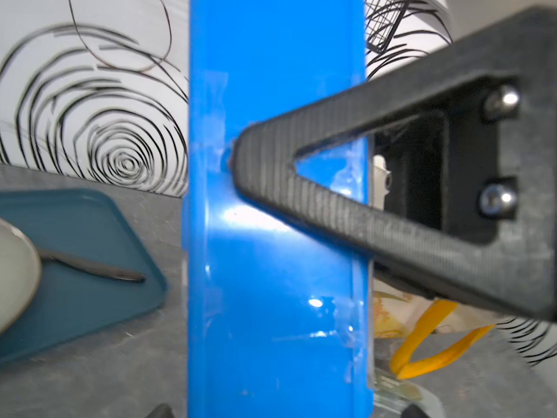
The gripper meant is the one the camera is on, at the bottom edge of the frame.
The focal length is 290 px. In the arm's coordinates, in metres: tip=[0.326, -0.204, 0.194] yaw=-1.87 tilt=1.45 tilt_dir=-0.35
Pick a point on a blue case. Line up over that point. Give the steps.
Blue case: pixel (275, 300)
Where the gripper would land: (289, 413)
Offset right in the image ≈ -0.020 m
Offset up in the image ≈ 0.004 m
Image right, in the arm's axes = (cos(yaw), sin(yaw)) = (cos(-1.87), sin(-1.87)) = (-0.295, -0.956)
Image up, in the arm's axes = (-sin(yaw), cos(yaw)) = (0.956, -0.295)
Move = offset right × image right + offset up × image up = -0.020 × (-0.295, -0.956) + 0.004 × (0.956, -0.295) = (0.010, 0.018) m
Target = tip + move = (0.326, -0.204) + (0.010, 0.018) = (0.336, -0.186) m
Length of the move = √(0.010² + 0.018²) = 0.021 m
Lined up before the move (within 0.02 m)? 0.021 ≥ 0.02, so no
